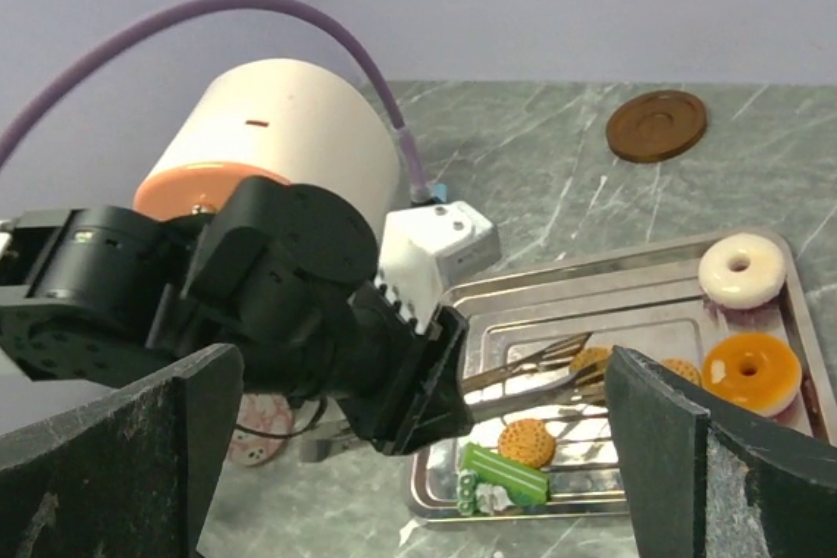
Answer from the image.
**Question:** From the camera, which is not to the left of the other, the orange doughnut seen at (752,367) or the dotted orange biscuit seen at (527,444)?
**Answer:** The orange doughnut.

**Question:** Suppose someone rolled the orange doughnut directly at the dotted orange biscuit. Would it head toward the right or left of the photo?
**Answer:** Left.

